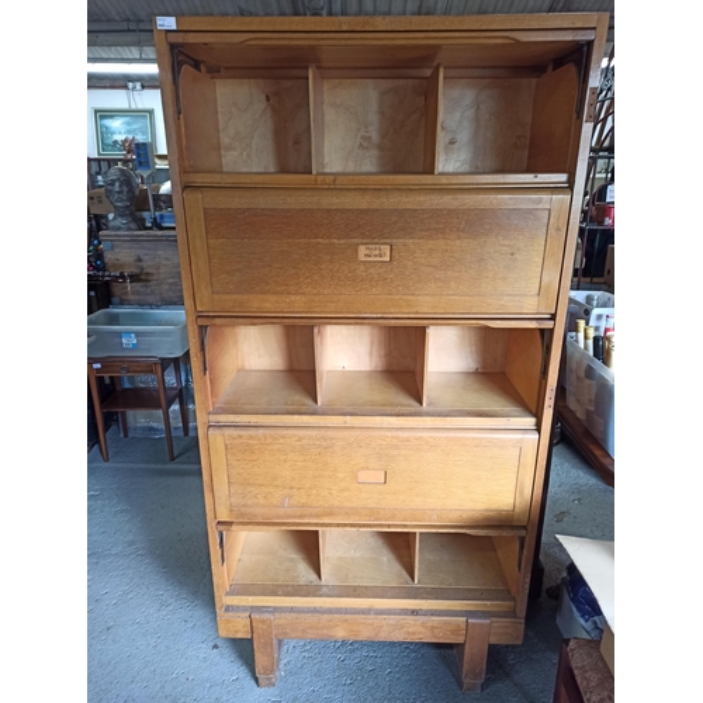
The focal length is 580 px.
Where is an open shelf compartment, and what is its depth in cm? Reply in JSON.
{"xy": [378, 115], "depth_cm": 132.2}
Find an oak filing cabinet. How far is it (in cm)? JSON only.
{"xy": [374, 312], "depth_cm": 119.6}
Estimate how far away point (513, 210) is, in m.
1.14
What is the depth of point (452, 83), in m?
1.29
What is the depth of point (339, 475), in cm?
131.2
